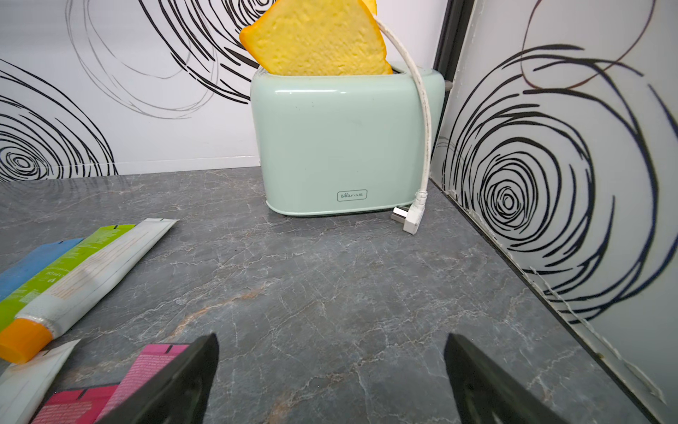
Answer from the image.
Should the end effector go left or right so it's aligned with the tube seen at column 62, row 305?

left

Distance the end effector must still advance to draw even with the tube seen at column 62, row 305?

8.2 centimeters

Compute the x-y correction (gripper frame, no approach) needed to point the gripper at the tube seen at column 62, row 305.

left by 23.2 centimeters / down by 6.9 centimeters

